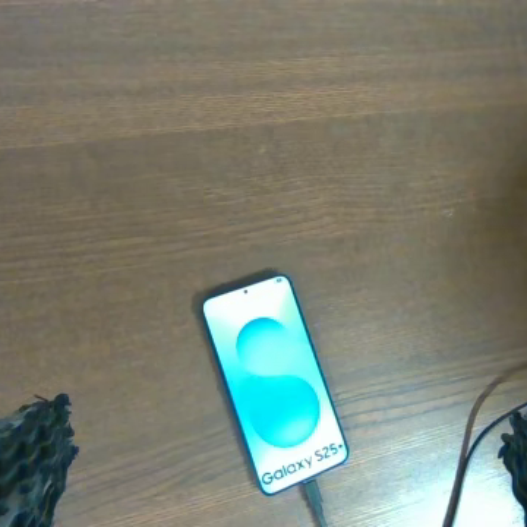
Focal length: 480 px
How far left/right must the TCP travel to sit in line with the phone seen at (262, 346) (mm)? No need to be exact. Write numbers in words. Left by twenty-seven millimetres.
